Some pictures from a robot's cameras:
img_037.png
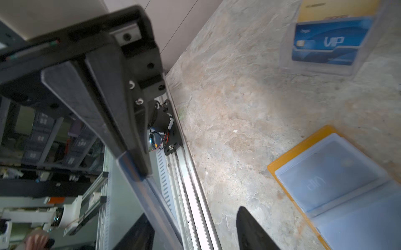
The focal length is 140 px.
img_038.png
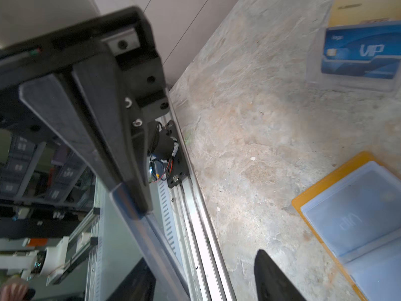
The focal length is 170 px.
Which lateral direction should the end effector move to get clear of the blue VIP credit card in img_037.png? left
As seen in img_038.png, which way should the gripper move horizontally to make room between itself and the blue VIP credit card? left
